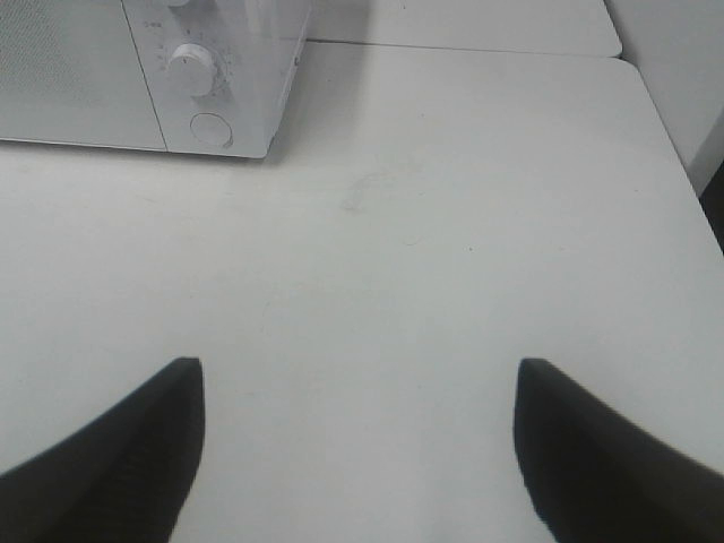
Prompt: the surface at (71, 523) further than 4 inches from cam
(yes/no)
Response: No.

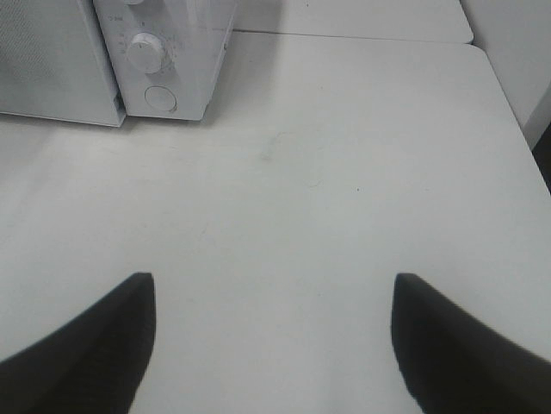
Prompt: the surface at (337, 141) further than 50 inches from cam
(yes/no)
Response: No.

